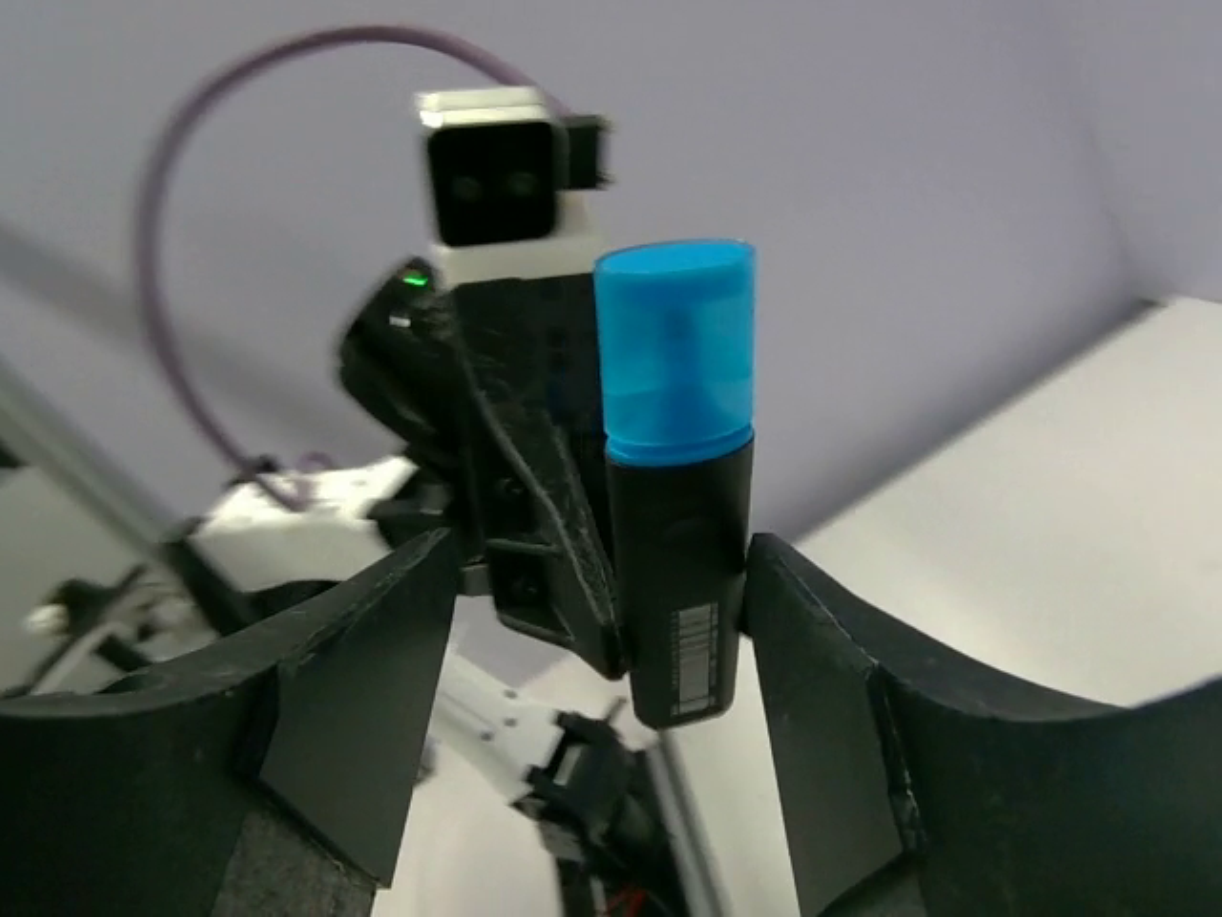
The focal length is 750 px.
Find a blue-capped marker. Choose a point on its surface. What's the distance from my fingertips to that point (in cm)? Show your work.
Where the fingertips would meet: at (598, 550), depth ≈ 14.9 cm
Blue-capped marker: at (673, 300), depth ≈ 11.6 cm
Forward = object depth − fingertip depth = 11.6 − 14.9 = -3.3 cm
Right of the fingertips ≈ 1.3 cm
Down from the fingertips ≈ -4.3 cm
Total distance = √(forward² + right² + down²) = √((-3.3)² + 1.3² + (-4.3)²) = 5.6 cm
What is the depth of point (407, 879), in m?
0.751
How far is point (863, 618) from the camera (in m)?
0.099
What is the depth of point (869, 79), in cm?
71.7
